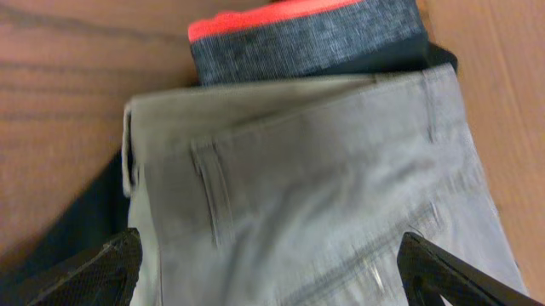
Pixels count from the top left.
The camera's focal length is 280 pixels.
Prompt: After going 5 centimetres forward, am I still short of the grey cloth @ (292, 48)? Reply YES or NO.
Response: YES

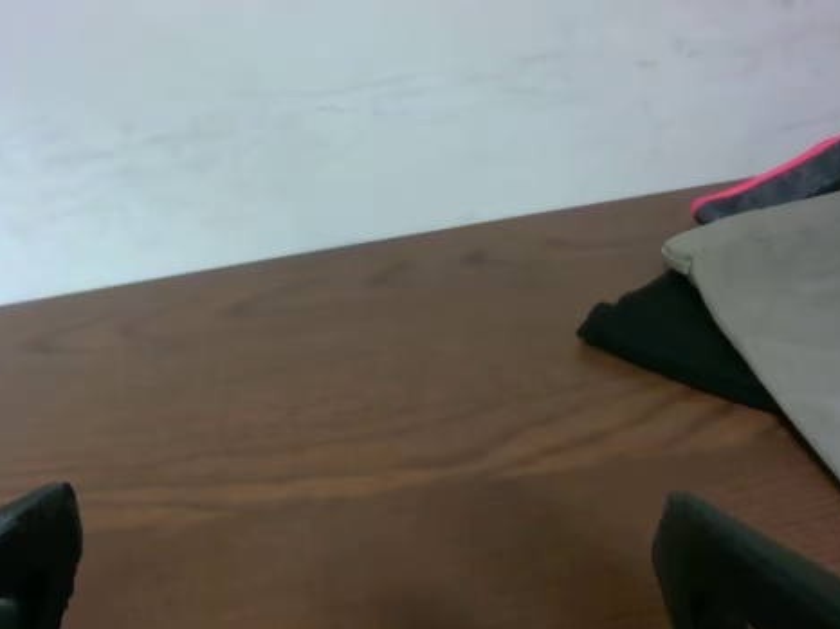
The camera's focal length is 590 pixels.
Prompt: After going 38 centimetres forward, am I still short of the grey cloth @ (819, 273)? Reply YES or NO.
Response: NO

